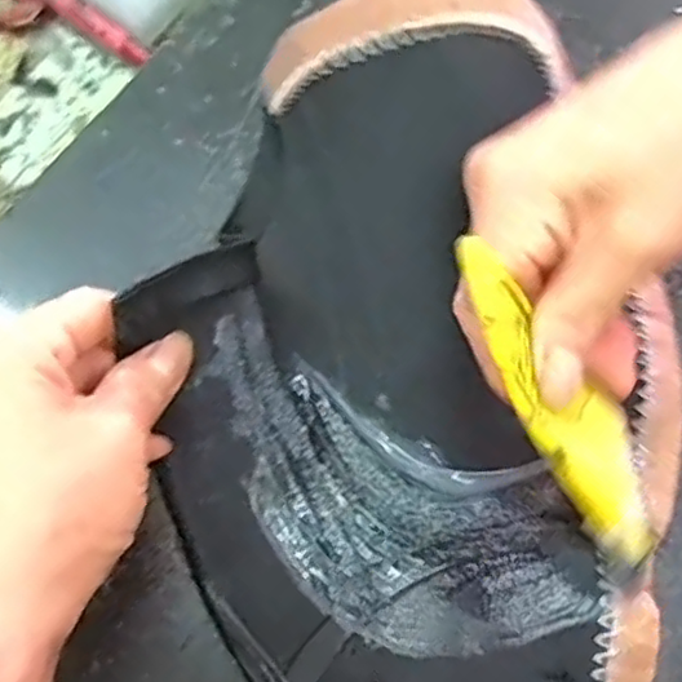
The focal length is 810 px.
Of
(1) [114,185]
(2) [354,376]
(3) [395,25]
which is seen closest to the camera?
(3) [395,25]

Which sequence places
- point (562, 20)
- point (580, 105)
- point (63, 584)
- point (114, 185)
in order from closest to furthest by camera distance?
point (63, 584), point (580, 105), point (114, 185), point (562, 20)

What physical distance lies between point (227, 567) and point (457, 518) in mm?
78

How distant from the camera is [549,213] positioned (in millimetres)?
218

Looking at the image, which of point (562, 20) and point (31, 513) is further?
point (562, 20)

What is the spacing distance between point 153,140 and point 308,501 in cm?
16.0

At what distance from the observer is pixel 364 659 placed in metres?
0.250

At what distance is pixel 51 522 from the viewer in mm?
191

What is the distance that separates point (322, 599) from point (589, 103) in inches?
6.60

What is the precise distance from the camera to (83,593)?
0.196m

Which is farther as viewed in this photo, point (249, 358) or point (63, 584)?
point (249, 358)

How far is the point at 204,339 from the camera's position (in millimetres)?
266

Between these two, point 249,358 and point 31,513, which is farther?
point 249,358

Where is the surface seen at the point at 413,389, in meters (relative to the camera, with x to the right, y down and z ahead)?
(0.025, 0.017, 0.275)

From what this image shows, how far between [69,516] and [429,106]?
16.2 centimetres

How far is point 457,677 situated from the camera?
250 mm

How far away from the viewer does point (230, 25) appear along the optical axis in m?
0.347

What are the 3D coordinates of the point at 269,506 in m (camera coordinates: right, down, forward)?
(-0.024, 0.055, 0.265)

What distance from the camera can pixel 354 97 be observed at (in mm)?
263

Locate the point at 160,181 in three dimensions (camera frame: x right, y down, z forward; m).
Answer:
(-0.071, -0.063, 0.319)

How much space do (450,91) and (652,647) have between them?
190 mm

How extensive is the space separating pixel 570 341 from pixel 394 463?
0.255ft

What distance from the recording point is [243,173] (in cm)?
32.1
